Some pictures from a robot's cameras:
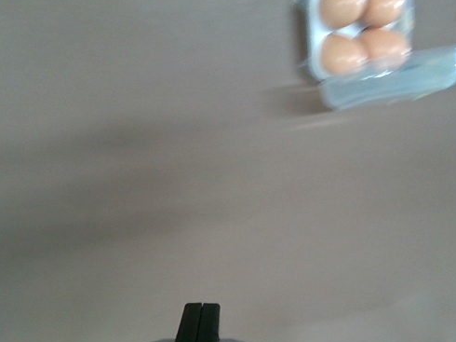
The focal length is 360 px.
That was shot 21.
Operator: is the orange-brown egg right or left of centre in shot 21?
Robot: Right
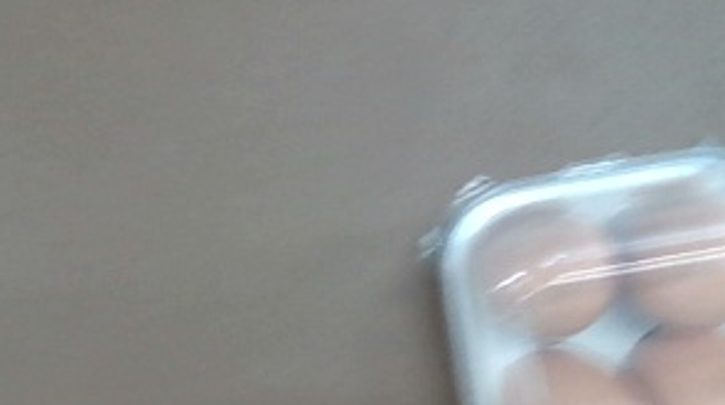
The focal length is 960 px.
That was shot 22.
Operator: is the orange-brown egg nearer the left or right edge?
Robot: Right
